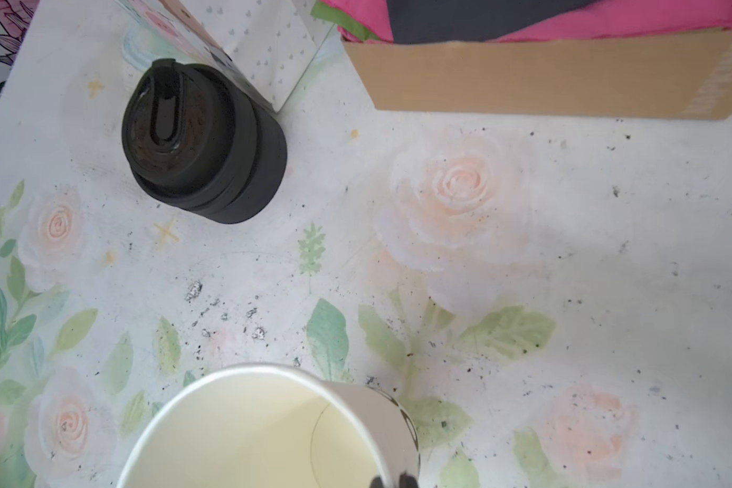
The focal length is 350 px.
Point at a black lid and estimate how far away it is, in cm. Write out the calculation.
Position in the image: (201, 142)
Endpoints: (139, 177), (211, 83)
Apparent span = sqrt((211 - 139)**2 + (177 - 83)**2) = 118 px
Actual span ~ 7.2 cm
Depth = focal length * actual span / apparent span = 350 * 7.2 / 118 = 21.4 cm
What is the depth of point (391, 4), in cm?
19.8
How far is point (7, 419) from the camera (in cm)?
32.1
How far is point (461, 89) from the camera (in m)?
0.210
